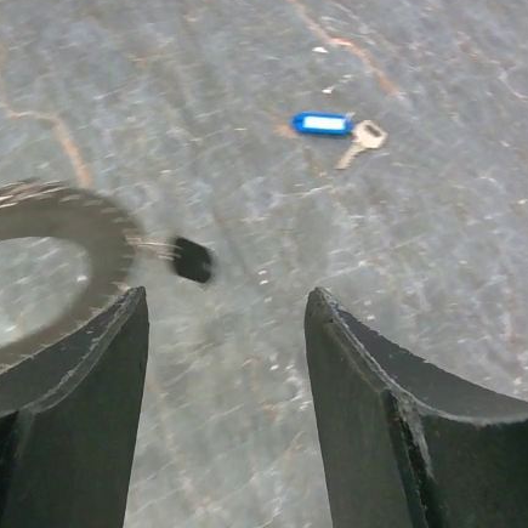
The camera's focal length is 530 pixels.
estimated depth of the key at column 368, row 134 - 42.8 centimeters.
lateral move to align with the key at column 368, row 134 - Right: 11.3 centimeters.
